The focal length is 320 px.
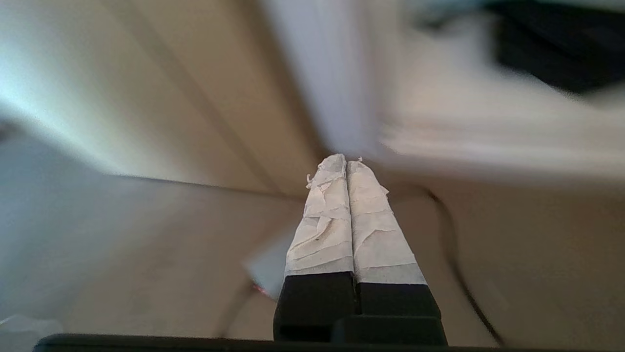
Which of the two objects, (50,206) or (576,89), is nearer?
(576,89)

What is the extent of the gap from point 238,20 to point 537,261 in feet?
2.275

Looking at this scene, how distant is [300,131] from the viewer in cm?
55.9

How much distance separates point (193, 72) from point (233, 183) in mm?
399

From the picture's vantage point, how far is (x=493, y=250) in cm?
66.1

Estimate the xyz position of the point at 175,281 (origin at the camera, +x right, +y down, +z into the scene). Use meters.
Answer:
(-0.371, 0.269, 0.834)

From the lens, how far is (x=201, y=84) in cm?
50.4

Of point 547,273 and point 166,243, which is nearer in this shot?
point 547,273

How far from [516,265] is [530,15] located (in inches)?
22.31

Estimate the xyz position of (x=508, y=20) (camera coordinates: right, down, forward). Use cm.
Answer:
(44.9, -37.0, 73.1)

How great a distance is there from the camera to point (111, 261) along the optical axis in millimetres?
917

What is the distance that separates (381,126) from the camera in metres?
0.665

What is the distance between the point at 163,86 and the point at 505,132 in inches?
27.99

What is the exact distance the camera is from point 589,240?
623 mm

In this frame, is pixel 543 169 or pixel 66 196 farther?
pixel 66 196

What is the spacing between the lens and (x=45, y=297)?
90.3 centimetres

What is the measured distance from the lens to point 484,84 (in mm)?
779

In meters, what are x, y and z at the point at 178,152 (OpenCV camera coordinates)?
(-0.330, -0.066, 0.767)

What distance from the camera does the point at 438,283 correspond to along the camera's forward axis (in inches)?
25.93

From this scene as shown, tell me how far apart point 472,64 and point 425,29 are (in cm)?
19.4

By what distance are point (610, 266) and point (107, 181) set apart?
1.405 meters
